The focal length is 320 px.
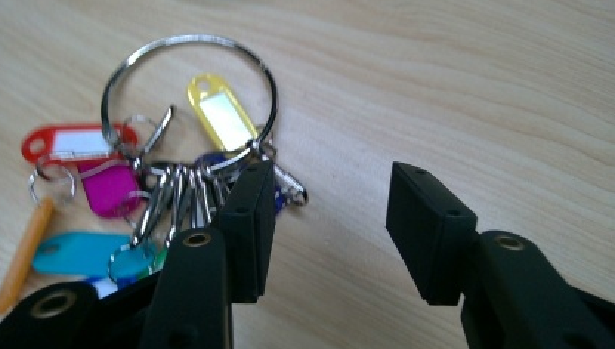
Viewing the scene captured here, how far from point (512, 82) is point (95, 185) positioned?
0.226 m

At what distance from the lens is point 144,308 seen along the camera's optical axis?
0.066 meters

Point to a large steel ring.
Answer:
(188, 93)

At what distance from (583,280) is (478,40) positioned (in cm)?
14.1

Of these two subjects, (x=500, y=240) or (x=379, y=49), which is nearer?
(x=500, y=240)

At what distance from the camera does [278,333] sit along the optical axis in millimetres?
134

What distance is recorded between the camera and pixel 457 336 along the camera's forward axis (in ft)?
0.455

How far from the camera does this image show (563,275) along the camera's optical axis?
0.151 meters

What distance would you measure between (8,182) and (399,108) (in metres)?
0.194

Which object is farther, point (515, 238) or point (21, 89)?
point (21, 89)

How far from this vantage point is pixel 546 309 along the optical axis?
52 mm

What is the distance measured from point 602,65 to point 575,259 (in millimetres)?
125

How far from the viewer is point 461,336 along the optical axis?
0.455 ft

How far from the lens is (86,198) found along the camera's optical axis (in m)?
0.146

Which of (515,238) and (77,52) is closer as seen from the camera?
(515,238)

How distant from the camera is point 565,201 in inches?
6.46

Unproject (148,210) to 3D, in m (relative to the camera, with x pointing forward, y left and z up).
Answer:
(0.135, 0.067, -0.015)

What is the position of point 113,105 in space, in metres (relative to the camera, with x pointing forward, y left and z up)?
(0.163, 0.099, 0.035)
